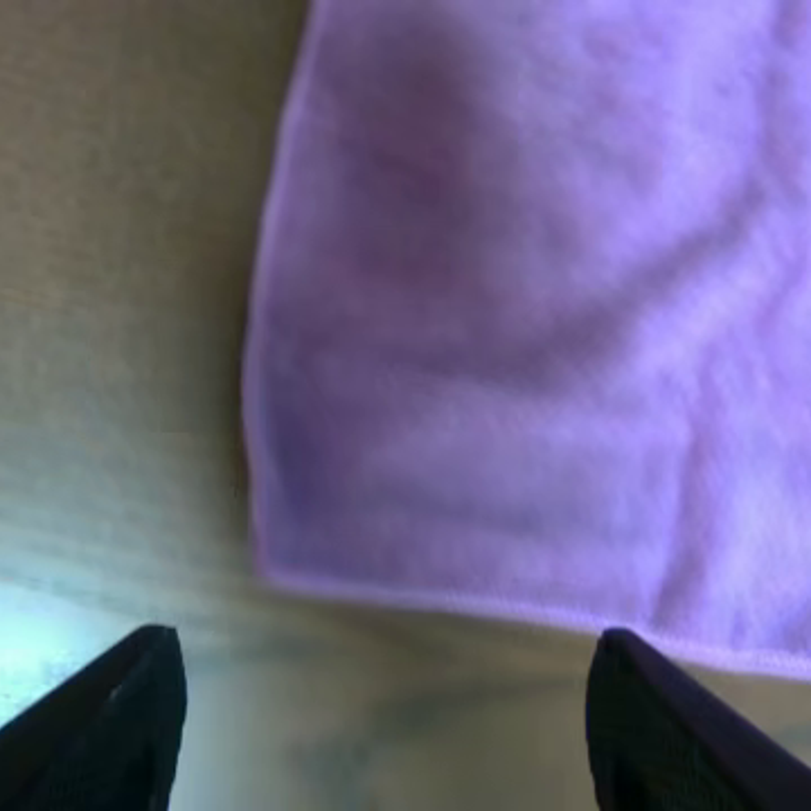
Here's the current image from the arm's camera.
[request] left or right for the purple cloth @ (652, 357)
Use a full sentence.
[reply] With respect to the fingers, the purple cloth @ (652, 357) is located on the right.
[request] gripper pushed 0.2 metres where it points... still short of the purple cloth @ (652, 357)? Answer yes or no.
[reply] No.
